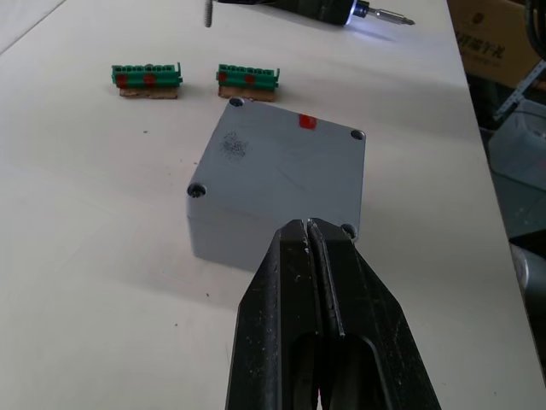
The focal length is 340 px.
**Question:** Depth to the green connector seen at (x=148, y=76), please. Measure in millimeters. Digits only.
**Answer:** 246

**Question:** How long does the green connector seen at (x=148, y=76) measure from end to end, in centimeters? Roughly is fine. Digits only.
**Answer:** 5

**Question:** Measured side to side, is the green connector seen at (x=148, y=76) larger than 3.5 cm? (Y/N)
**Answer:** N

